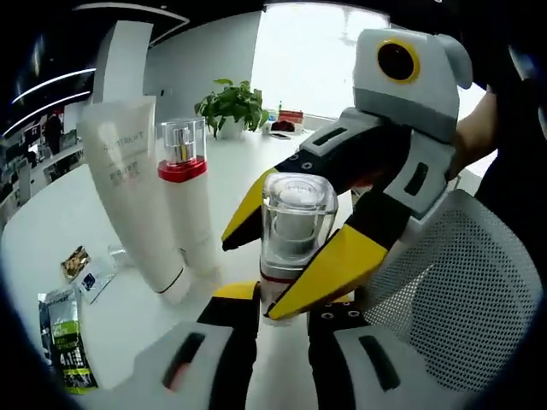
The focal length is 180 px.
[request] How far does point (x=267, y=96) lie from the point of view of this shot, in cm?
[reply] Approx. 214 cm
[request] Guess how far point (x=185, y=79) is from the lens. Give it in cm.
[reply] Approx. 216 cm
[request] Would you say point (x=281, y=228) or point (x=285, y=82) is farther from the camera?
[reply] Point (x=285, y=82)
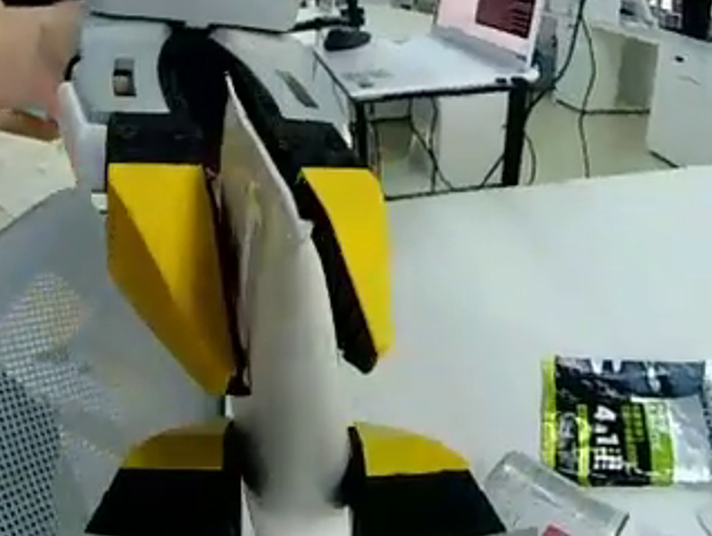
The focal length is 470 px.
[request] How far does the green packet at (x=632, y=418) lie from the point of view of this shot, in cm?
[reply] Approx. 28 cm
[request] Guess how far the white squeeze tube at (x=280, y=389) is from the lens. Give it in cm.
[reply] Approx. 8 cm
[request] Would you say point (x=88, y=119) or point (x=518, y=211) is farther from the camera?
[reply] Point (x=518, y=211)
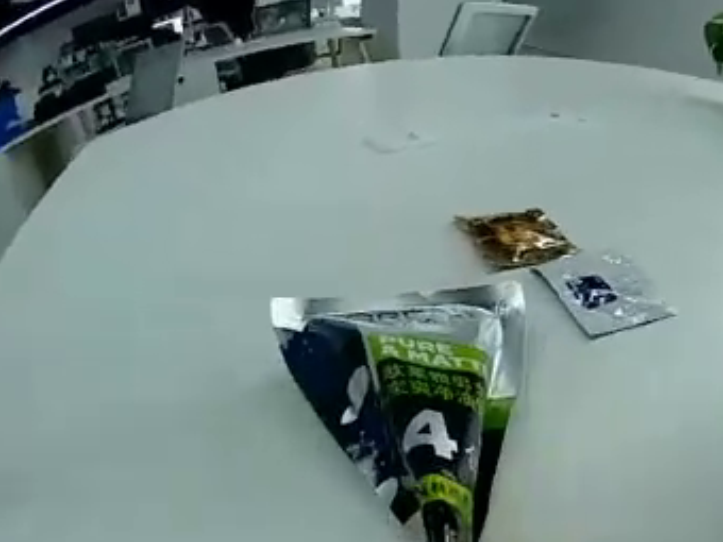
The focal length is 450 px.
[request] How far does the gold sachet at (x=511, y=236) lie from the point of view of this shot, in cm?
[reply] Approx. 27 cm
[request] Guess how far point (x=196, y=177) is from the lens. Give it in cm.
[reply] Approx. 44 cm
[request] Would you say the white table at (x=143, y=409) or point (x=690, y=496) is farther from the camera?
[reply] The white table at (x=143, y=409)
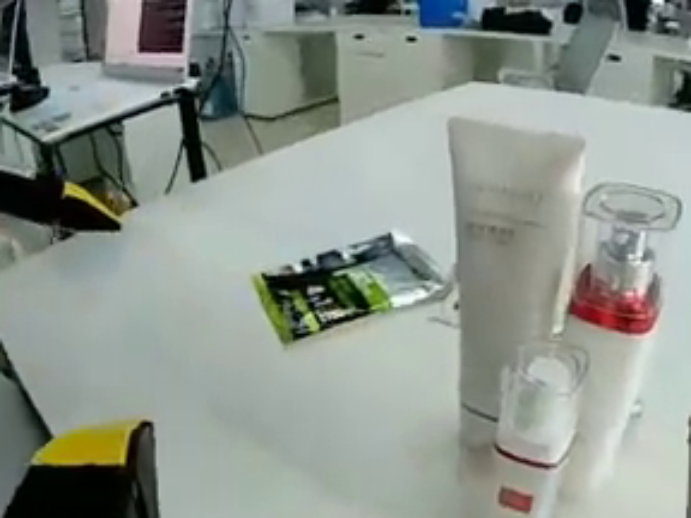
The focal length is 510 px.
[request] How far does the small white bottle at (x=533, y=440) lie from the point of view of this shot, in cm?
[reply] Approx. 17 cm
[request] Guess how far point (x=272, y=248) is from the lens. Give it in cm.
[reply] Approx. 53 cm
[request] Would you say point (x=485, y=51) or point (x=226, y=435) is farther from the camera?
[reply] Point (x=485, y=51)
